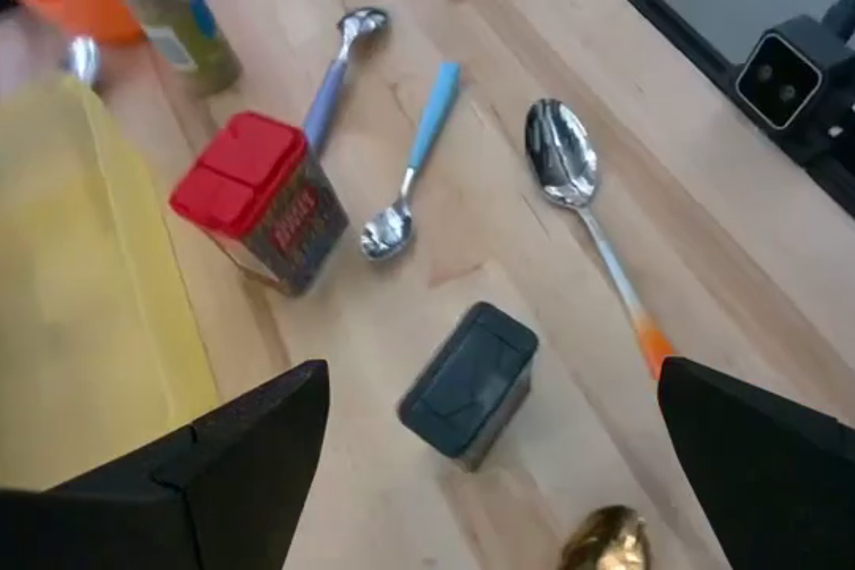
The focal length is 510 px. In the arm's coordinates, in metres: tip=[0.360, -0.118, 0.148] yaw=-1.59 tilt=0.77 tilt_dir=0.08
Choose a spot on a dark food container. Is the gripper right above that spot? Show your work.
Dark food container: pixel (463, 401)
Going straight down, the gripper lands at: (501, 460)
Gap right in the image ≈ -0.012 m
Gap up in the image ≈ 0.013 m
Image right, in the arm's axes = (cos(yaw), sin(yaw)) = (cos(-1.59), sin(-1.59)) = (-0.019, -1.000)
Image up, in the arm's axes = (-sin(yaw), cos(yaw)) = (1.000, -0.019)
Move = gap right × image right + gap up × image up = -0.012 × (-0.019, -1.000) + 0.013 × (1.000, -0.019) = (0.013, 0.012) m
Target = tip + move = (0.360, -0.118) + (0.013, 0.012) = (0.373, -0.106) m
Length of the move = √(0.013² + 0.012²) = 0.018 m
Lined up (within 0.02 m)? 0.018 < 0.02, so yes
